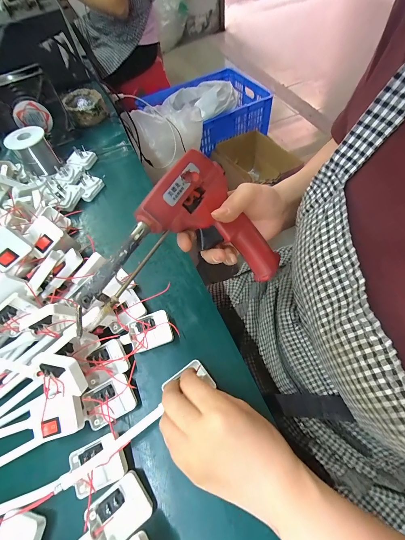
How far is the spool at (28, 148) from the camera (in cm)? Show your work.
Opposite edges: (19, 128), (44, 175)
Real size ≈ 9.4 cm
Size in pixels = √((44 - 19)² + (175 - 128)²) = 53 px
Focal length ≈ 250 px
Distance from the camera = focal length · real size / size in pixels = 250 · 9.4 / 53 = 44.3 cm
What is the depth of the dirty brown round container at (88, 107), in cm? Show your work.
Opposite edges: (77, 89), (95, 125)
Real size ≈ 8.8 cm
Size in pixels = √((95 - 77)² + (125 - 89)²) = 40 px
Distance from the camera = focal length · real size / size in pixels = 250 · 8.8 / 40 = 55.0 cm
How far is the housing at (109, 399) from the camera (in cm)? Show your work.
Opposite edges: (85, 416), (132, 388)
Real size ≈ 5.6 cm
Size in pixels = √((132 - 85)² + (416 - 388)²) = 55 px
Distance from the camera = focal length · real size / size in pixels = 250 · 5.6 / 55 = 25.5 cm
